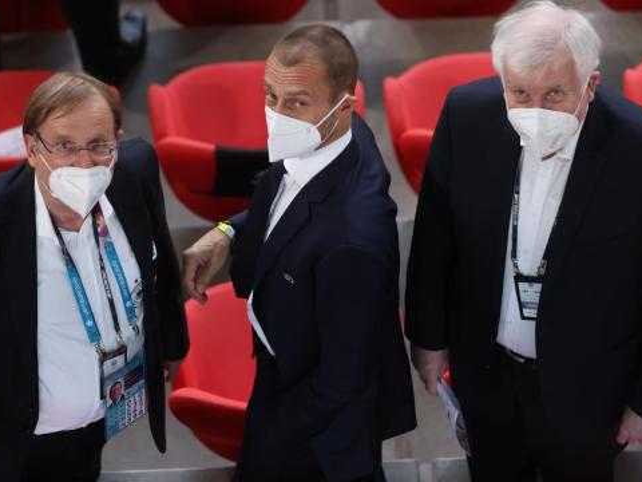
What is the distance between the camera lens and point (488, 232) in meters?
4.86

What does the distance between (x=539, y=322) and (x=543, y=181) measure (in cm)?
32

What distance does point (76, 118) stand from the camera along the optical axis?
448 cm

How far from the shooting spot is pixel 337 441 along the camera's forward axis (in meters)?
4.80

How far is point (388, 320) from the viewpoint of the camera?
4759 mm

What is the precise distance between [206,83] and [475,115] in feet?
13.0

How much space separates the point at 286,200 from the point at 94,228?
434 millimetres

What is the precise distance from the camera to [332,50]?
442 cm

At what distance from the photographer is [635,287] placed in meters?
4.72

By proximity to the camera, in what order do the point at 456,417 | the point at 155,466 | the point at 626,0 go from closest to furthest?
the point at 456,417, the point at 155,466, the point at 626,0

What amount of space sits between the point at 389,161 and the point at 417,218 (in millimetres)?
4350

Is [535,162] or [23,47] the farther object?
[23,47]

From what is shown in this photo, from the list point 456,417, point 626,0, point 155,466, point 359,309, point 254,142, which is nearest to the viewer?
point 359,309

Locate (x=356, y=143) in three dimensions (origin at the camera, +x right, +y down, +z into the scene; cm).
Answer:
(7, -20, 470)

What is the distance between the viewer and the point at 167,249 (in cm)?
531

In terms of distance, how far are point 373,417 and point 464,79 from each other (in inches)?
157

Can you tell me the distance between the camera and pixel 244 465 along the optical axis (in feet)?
17.0

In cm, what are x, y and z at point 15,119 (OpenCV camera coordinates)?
(-120, -48, 888)

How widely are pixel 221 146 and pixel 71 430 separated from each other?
263 cm

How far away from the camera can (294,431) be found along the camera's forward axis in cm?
482

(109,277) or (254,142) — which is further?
(254,142)

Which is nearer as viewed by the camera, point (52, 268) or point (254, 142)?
point (52, 268)

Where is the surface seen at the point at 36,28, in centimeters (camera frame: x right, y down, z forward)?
(-144, -107, 1141)
